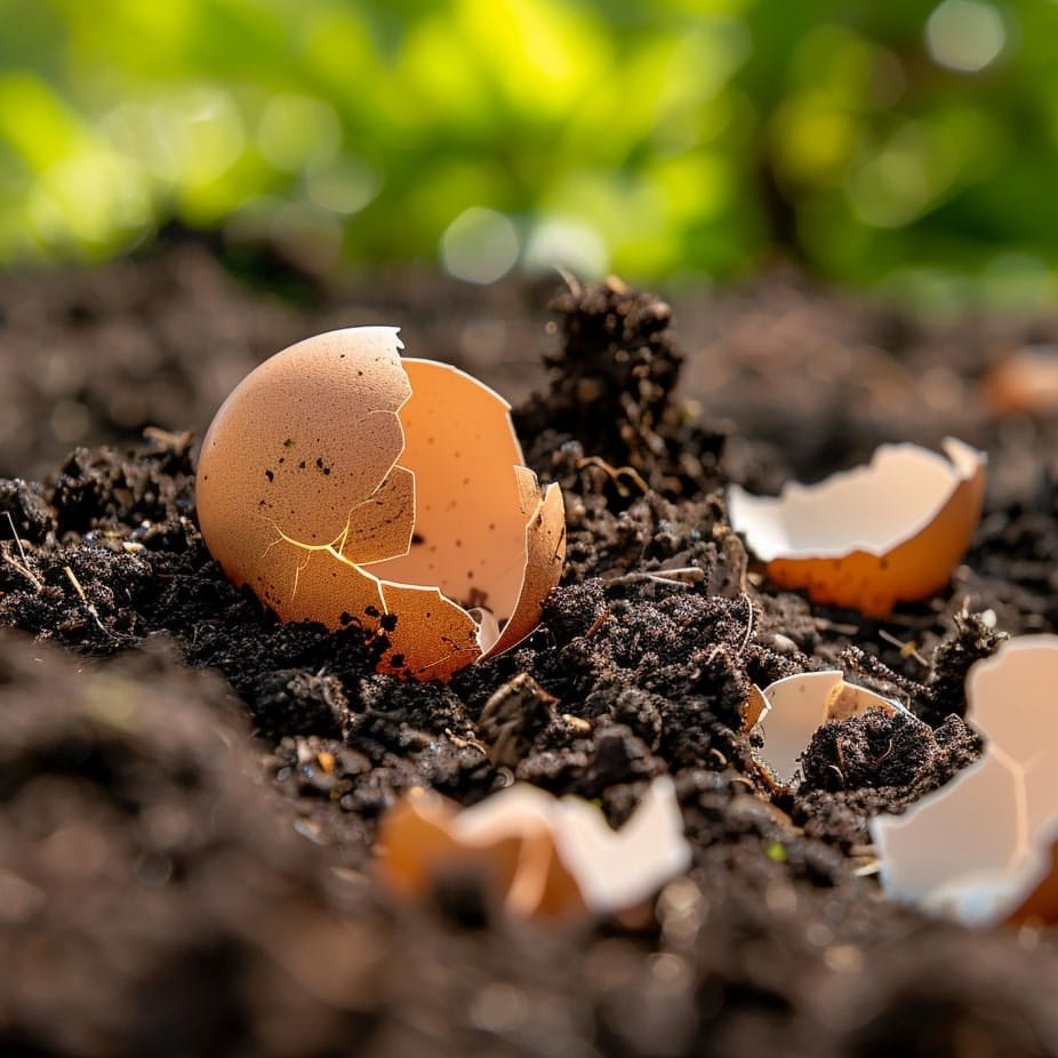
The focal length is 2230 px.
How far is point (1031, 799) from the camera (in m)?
0.252
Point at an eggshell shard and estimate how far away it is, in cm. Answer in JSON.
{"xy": [382, 502], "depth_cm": 28.5}
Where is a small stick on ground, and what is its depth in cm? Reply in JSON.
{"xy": [659, 577], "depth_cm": 29.5}
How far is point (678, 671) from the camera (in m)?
0.276
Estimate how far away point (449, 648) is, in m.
0.282
